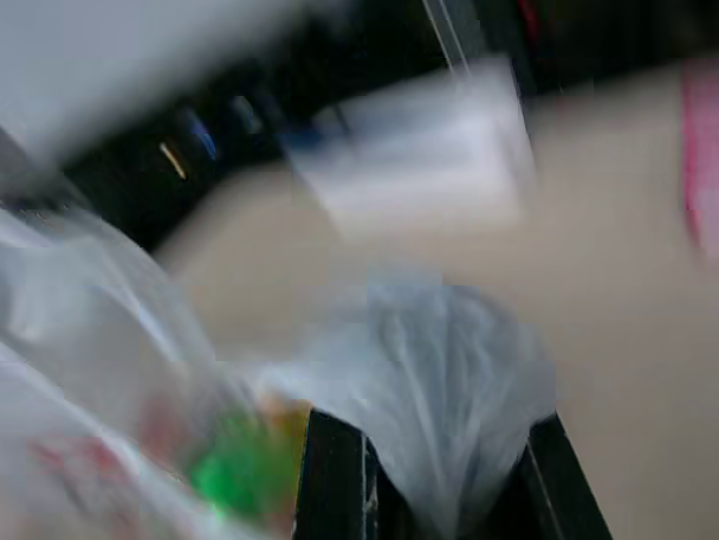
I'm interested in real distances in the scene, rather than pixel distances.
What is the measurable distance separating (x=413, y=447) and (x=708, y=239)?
317mm

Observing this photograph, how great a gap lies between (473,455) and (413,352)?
1.6 cm

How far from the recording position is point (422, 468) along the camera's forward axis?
6.0 centimetres

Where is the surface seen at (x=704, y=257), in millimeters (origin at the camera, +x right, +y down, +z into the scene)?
(214, -8, 286)

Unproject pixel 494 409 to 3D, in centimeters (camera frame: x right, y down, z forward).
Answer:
(1.9, 1.9, 6.4)

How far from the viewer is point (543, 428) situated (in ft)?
0.204

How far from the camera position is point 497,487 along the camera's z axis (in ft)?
0.202

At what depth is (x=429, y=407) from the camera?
0.064 m

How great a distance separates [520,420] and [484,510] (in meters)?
0.013

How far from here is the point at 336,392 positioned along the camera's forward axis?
65 millimetres

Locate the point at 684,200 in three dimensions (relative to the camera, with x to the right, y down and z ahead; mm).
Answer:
(229, -49, 325)

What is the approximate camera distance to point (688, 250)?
294 millimetres

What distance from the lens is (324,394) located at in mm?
65

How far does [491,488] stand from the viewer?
0.061m

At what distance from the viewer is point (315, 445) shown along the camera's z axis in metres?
0.060
